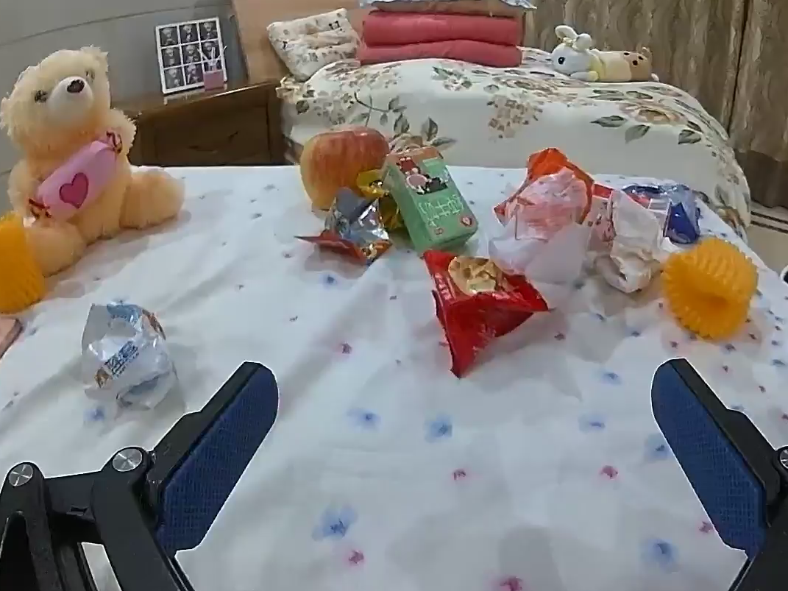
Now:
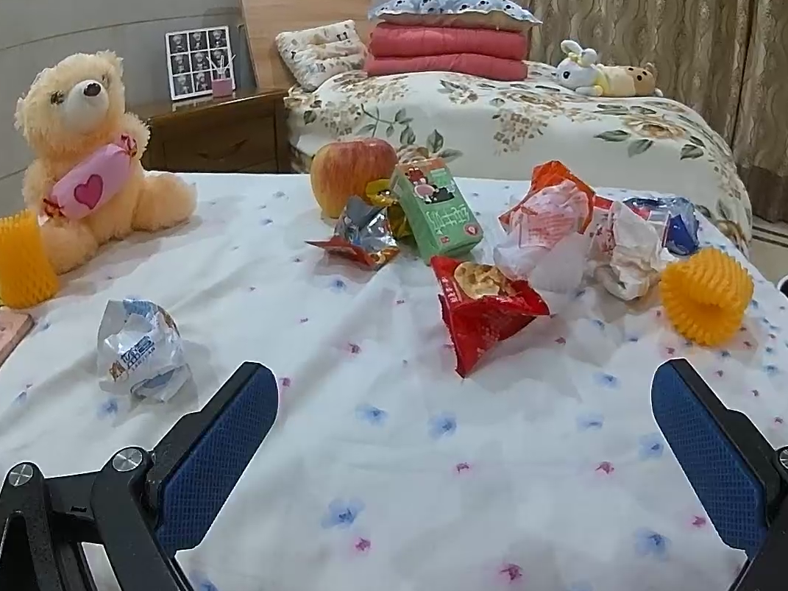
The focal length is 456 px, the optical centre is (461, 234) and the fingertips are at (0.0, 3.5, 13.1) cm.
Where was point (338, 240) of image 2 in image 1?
[329, 234]
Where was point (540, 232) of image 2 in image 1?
[537, 224]
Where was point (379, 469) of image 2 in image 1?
[373, 476]
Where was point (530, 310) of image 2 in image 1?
[527, 305]
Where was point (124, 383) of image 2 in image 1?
[109, 390]
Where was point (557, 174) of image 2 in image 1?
[554, 162]
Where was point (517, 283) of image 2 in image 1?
[514, 278]
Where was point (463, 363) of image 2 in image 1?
[458, 363]
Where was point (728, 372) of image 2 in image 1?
[733, 367]
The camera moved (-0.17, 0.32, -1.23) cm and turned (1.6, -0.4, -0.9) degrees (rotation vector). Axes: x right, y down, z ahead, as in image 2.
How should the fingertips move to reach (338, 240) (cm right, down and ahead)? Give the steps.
Same point in image 1: (329, 234)
Lens distortion: small
With the camera's turn undone = (329, 234) rotated by (-1.6, 0.4, 0.9) degrees = (332, 245)
Parallax in x = 332 − 338 = -6 px, too small to triangulate
Depth ≈ 37.2 cm
Right of the camera ≈ -10.3 cm
Down from the camera ≈ 0.5 cm
Offset = (right, down, depth) − fingertips = (-10.3, 0.5, 37.2) − (0.0, 3.5, 13.1) = (-10.3, -3.0, 24.1) cm
Between the fingers? no
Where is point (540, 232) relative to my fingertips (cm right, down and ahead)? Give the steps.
Same point in image 1: (537, 224)
Lens distortion: small
With the camera's turn undone = (537, 224) rotated by (-1.6, 0.4, 0.9) degrees = (540, 238)
Parallax in y = 238 − 232 = 6 px, too small to triangulate
Depth ≈ 27.8 cm
Right of the camera = (x − centre x) × depth ÷ focal length = (540 − 461) × 27.8 ÷ 456 = 4.8 cm
Down from the camera = (y − centre y) × depth ÷ focal length = (232 − 234) × 27.8 ÷ 456 = -0.1 cm
Offset = (right, down, depth) − fingertips = (4.8, -0.1, 27.8) − (0.0, 3.5, 13.1) = (4.8, -3.6, 14.7) cm
Between the fingers? no
